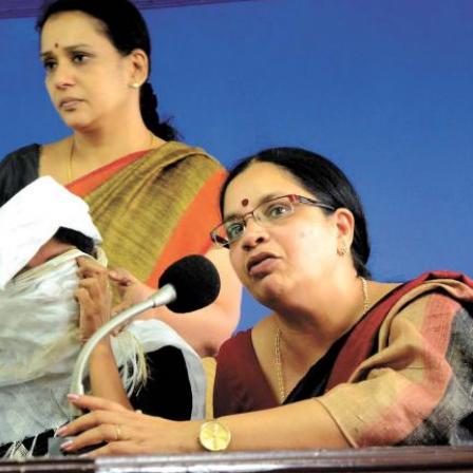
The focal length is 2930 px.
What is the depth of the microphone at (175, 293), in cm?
464.1
